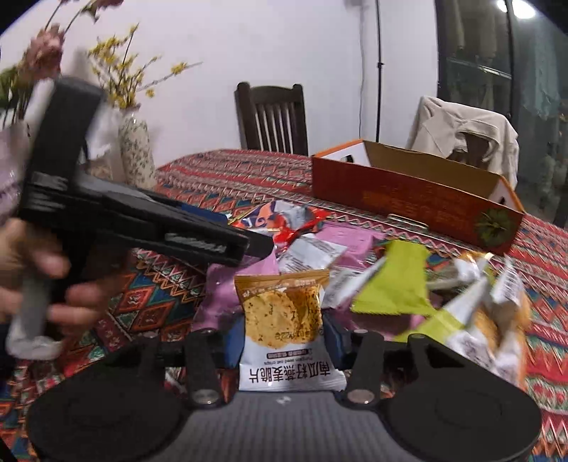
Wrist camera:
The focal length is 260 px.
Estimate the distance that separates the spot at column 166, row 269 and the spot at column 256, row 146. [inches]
roughly 29.2 inches
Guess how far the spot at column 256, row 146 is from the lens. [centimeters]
roughly 88.8 centimeters
